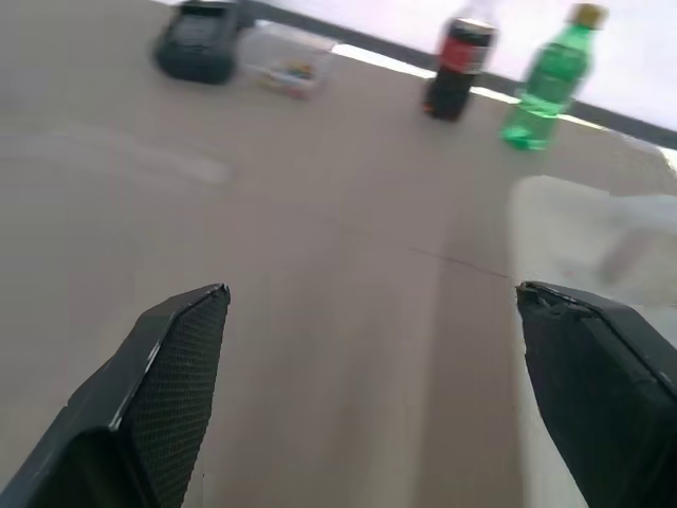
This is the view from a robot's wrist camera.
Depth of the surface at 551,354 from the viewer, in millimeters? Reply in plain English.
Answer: The surface at 551,354 is at a depth of 82mm.
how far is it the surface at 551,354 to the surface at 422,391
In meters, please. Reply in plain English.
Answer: Taking depth into account, the surface at 551,354 and the surface at 422,391 are 0.179m apart.
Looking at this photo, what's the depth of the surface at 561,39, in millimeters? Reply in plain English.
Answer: The surface at 561,39 has a depth from the camera of 440mm.
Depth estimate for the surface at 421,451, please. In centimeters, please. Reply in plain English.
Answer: The distance between the lens and the surface at 421,451 is 22.1cm.
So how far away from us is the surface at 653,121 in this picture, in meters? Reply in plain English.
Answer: Along the camera's viewing axis, the surface at 653,121 is 0.717m out.
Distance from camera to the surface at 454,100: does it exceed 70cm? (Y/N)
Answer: N.
